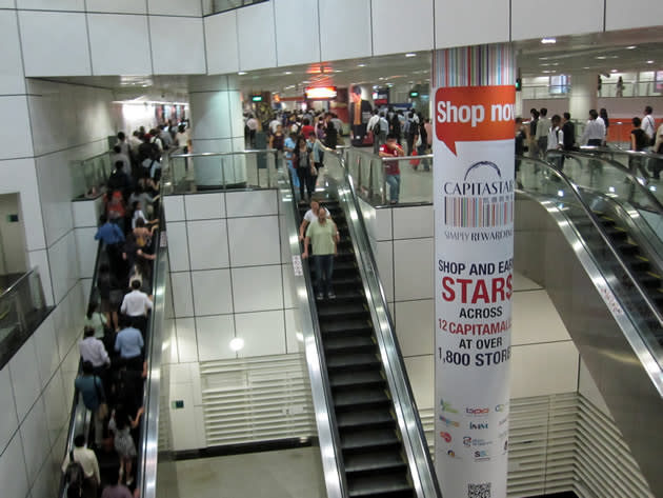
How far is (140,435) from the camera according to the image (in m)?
9.12

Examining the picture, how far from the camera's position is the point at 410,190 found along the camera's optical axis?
1052 cm

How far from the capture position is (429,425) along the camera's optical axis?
40.9 ft

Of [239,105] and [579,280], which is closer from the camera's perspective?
[579,280]

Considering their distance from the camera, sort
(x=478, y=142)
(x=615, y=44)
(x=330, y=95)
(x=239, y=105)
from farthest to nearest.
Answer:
1. (x=330, y=95)
2. (x=239, y=105)
3. (x=615, y=44)
4. (x=478, y=142)

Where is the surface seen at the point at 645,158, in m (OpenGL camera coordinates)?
(4.76, 1.37, -9.82)

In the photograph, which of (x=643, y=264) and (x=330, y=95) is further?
(x=330, y=95)

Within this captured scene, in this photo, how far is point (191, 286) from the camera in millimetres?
13391

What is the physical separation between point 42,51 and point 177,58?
2350mm

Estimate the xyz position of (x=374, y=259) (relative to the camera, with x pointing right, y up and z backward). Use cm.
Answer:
(71, -17, -1074)

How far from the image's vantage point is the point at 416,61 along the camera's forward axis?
10820 millimetres

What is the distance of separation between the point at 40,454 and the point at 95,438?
2.68ft

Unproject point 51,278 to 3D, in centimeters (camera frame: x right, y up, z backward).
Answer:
(-497, -52, -1147)

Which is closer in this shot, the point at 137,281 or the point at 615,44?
the point at 615,44

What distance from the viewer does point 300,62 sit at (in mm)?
10477

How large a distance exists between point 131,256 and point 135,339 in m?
2.68

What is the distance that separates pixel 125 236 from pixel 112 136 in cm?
614

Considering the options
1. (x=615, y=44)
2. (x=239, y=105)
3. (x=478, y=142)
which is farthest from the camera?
(x=239, y=105)

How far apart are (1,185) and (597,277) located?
9.50 meters

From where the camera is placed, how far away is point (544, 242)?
34.4 ft

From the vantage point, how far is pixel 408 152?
75.0 ft

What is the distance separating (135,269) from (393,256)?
15.6ft

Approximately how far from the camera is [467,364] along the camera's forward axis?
7.77 metres
